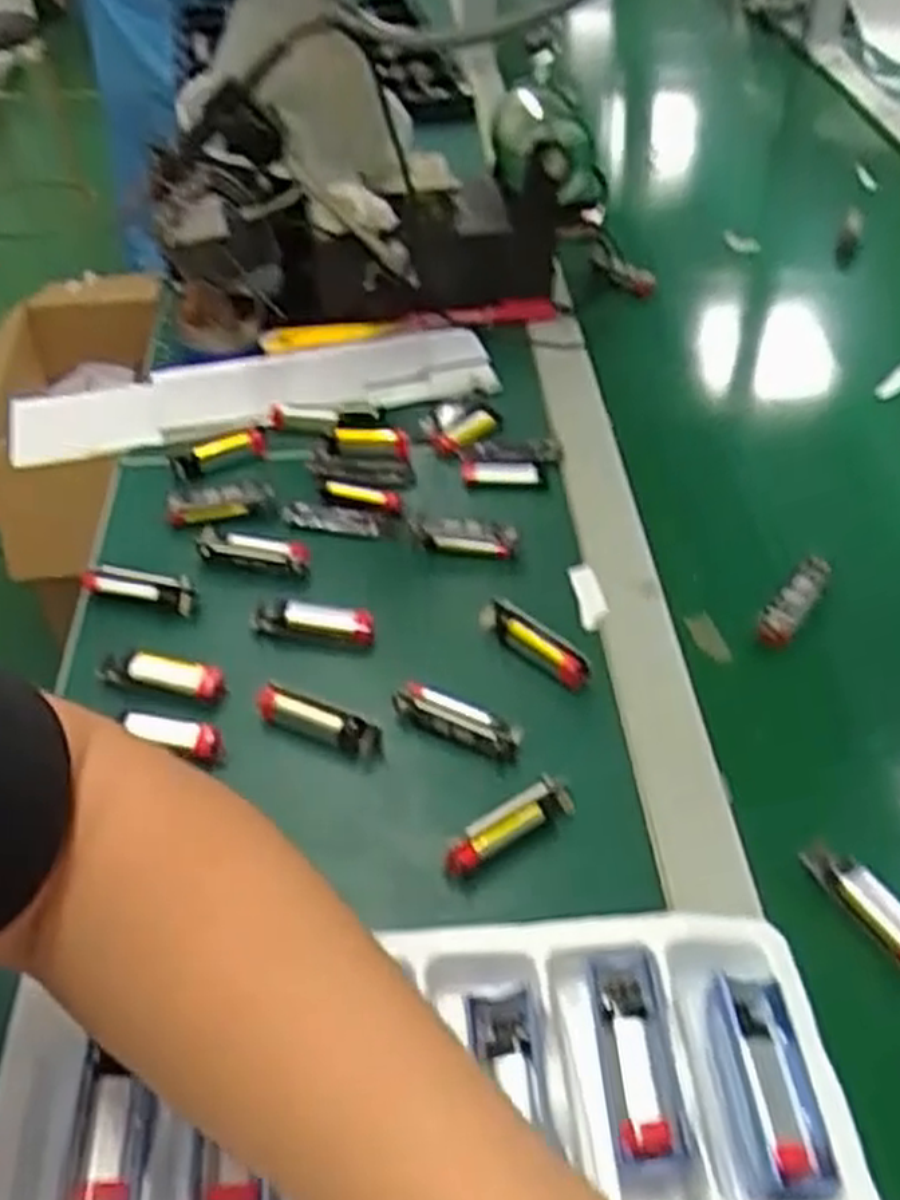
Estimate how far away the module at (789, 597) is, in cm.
58.7
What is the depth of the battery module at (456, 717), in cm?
52.0
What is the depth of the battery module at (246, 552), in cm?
60.8
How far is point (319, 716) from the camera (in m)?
0.51
